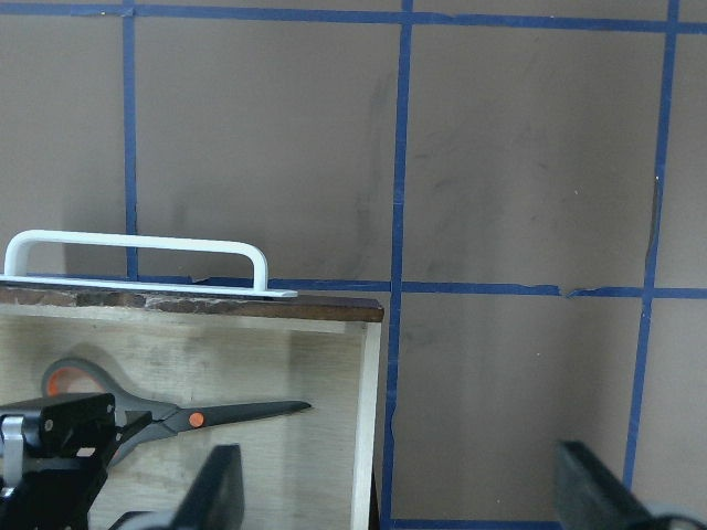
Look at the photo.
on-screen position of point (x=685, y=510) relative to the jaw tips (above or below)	Below.
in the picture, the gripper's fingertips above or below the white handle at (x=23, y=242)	Below.
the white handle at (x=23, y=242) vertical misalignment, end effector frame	0.058 m up.
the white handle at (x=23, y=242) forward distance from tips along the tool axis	0.173 m.
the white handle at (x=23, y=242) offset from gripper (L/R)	0.225 m left.
